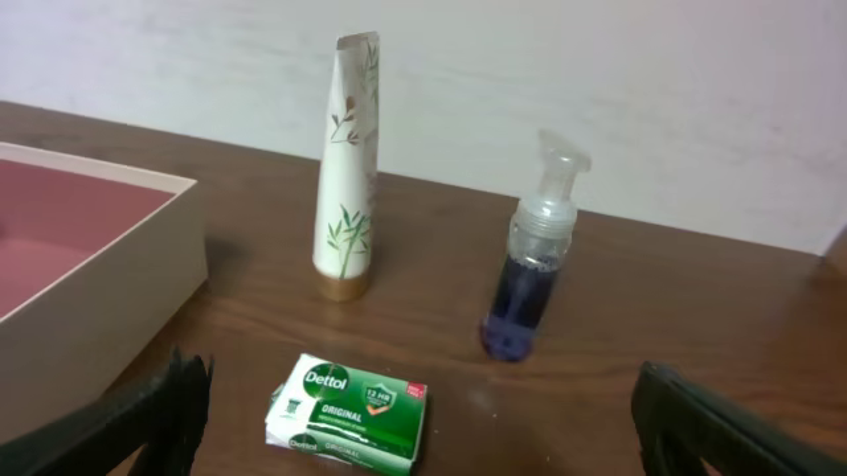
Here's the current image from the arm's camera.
Question: Check the length of the white tube.
Answer: It's 20.9 cm long.

Question: When you look at this photo, can you tell me which of the two, the green soap box or the pump bottle, is positioned farther away from the camera that took it?
Answer: The pump bottle is further away.

Question: Teleop here, how wide is the white tube so I can set the jaws?
Answer: roughly 4.1 cm

Question: Please report the distance between the lens and the white tube.
Answer: I'd estimate 31.0 cm.

